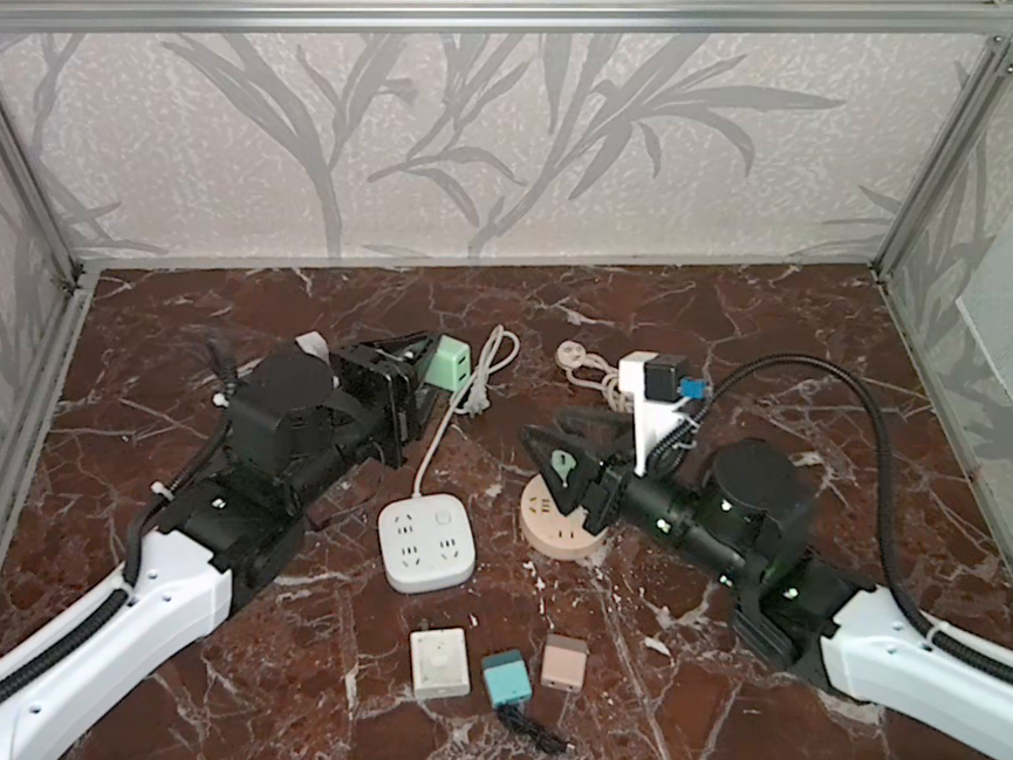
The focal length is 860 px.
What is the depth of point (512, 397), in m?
1.10
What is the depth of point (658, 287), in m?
1.23
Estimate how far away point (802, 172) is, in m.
1.18
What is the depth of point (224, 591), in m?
0.55
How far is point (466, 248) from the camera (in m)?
1.27
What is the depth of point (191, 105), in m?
1.08
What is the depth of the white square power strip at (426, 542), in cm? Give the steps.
Edge pixels: (380, 550), (472, 533)
True size ≈ 10.1 cm
Size in the image = √((472 - 380)² + (550 - 533)²) = 94 px
Depth = focal length × true size / size in the image = 860 × 10.1 / 94 = 92.4 cm
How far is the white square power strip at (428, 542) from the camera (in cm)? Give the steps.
Edge pixels: (419, 495), (436, 588)
True size ≈ 10.3 cm
Size in the image = √((436 - 419)² + (588 - 495)²) = 95 px
Depth = focal length × true size / size in the image = 860 × 10.3 / 95 = 93.2 cm
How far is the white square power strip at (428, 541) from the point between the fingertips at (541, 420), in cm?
25.5
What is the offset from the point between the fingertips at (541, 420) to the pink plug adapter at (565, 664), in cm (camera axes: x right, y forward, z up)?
3.6, 10.9, -25.4
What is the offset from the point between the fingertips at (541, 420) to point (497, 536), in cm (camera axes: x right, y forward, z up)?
-2.5, 21.6, -15.0
